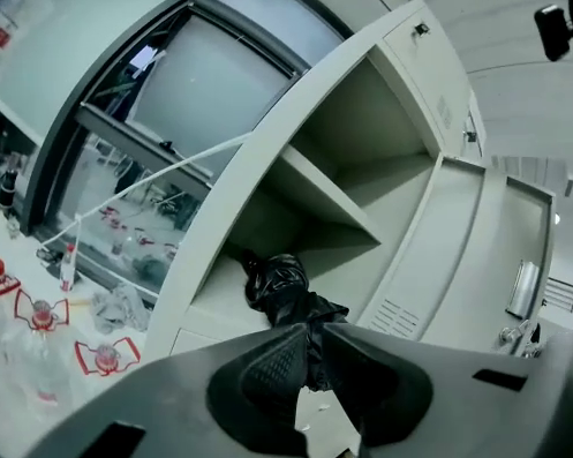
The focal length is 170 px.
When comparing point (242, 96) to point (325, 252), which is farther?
point (242, 96)

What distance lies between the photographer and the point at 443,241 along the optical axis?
21.9 centimetres

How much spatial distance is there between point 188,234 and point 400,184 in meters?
0.397

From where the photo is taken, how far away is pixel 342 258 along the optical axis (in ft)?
1.214

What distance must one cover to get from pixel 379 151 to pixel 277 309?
16.85 inches

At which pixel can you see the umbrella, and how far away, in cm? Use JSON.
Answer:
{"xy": [280, 287], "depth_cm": 21.7}

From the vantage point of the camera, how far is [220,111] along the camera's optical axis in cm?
91.3

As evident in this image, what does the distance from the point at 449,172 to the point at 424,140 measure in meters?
0.081

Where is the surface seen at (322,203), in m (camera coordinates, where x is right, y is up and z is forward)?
(0.065, 0.047, 0.313)

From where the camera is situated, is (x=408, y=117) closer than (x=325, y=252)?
Yes

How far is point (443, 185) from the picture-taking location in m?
0.250

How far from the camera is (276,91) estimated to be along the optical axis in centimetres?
92.5

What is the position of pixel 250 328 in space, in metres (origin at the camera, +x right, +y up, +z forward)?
(-0.042, -0.109, 0.177)

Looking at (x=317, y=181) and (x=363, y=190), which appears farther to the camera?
(x=363, y=190)

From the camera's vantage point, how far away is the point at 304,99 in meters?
0.154

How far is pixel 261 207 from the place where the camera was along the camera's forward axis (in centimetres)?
56.4

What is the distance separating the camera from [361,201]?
16.38 inches

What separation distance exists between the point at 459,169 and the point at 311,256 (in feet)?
1.337
